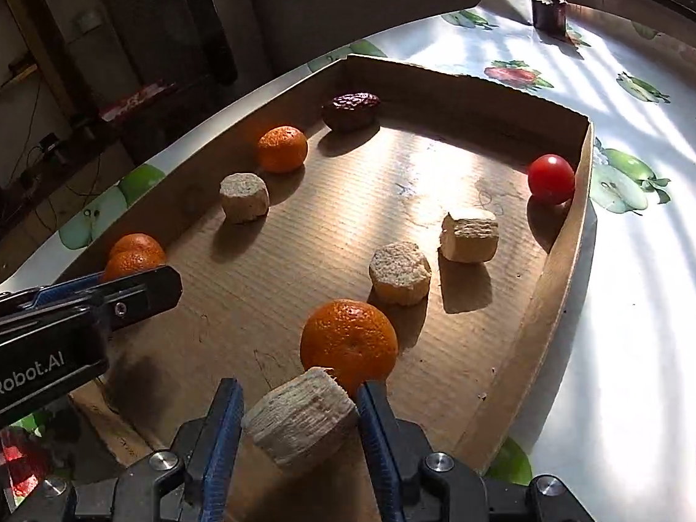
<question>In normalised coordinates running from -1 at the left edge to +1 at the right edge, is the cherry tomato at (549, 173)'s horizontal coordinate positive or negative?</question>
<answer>Positive.</answer>
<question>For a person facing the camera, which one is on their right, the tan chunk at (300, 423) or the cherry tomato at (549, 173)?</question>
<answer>The tan chunk.</answer>
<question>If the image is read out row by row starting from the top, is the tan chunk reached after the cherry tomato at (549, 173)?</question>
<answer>Yes.</answer>
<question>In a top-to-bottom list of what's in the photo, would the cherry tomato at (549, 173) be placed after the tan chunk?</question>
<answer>No.</answer>
